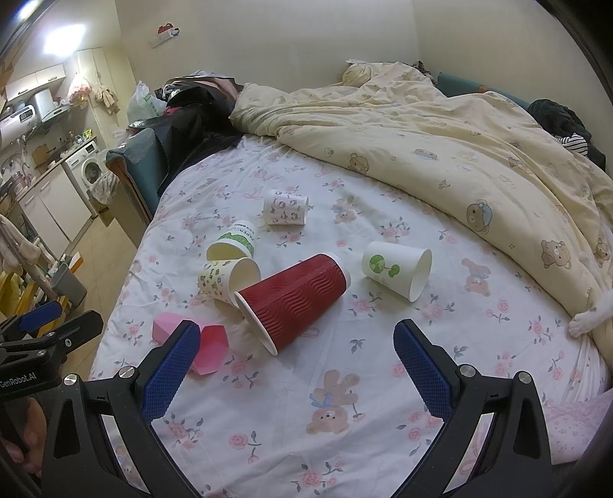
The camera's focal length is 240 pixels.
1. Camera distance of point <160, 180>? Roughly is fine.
598 millimeters
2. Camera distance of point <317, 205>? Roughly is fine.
477 millimeters
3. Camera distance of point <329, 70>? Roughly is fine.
1189 millimeters
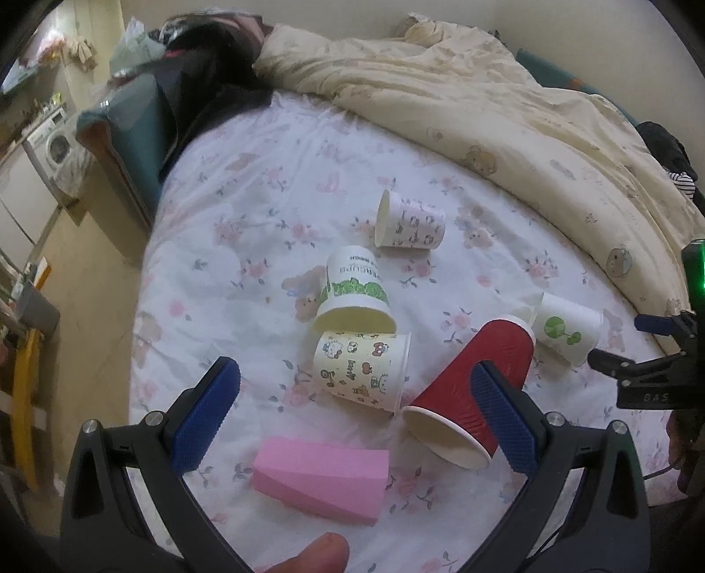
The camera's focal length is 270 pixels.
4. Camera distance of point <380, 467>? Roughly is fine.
155 millimeters
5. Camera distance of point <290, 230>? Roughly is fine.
336 millimeters
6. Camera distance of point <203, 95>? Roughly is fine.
530 millimeters
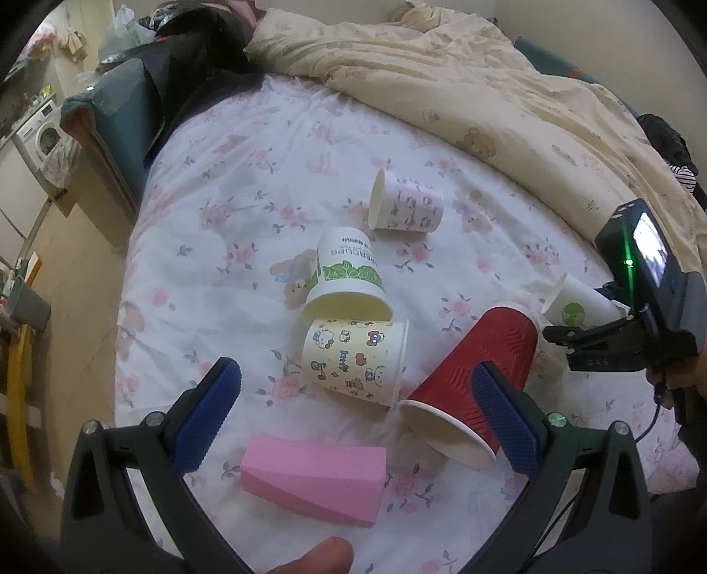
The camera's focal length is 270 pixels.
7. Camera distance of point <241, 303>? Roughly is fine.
254 millimeters
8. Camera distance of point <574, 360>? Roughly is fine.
178 millimeters
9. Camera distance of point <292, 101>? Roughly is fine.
475 millimeters
